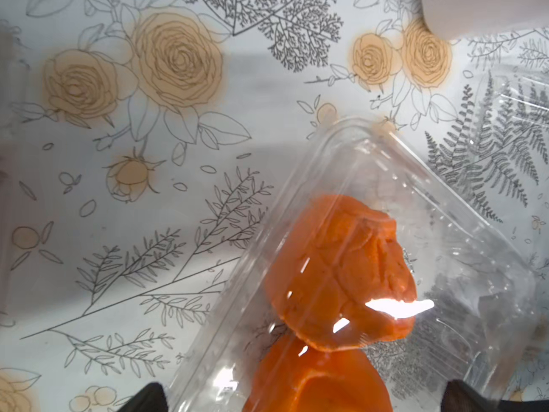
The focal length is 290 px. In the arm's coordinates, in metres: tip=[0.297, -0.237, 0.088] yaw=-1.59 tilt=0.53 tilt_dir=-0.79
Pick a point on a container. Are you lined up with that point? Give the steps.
Container: at (468, 337)
Going straight down, the gripper lands at: (254, 315)
Gap right in the picture ~ 0.165 m
Gap up in the picture ~ -0.040 m
Picture right, in the arm's axes = (cos(yaw), sin(yaw)) = (cos(-1.59), sin(-1.59)) = (-0.019, -1.000)
Picture up, in the arm's axes = (-sin(yaw), cos(yaw)) = (1.000, -0.019)
Move = gap right * picture right + gap up * picture up = 0.165 * (-0.019, -1.000) + (-0.040) * (1.000, -0.019) = (-0.043, -0.164) m
Target = tip + move = (0.297, -0.237) + (-0.043, -0.164) = (0.254, -0.401) m
Distance to move = sqrt((-0.043)**2 + (-0.164)**2) = 0.170 m
Lined up (within 0.02 m)? 0.170 >= 0.02, so no
